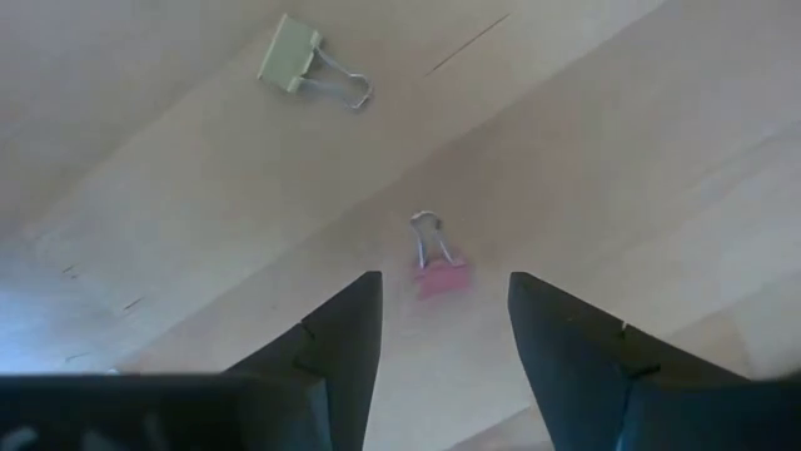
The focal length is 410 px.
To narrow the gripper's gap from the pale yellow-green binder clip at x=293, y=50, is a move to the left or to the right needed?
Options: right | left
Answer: left
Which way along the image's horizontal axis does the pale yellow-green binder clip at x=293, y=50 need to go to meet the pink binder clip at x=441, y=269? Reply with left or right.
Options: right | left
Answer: right
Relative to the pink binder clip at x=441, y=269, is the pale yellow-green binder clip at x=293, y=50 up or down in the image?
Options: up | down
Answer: up
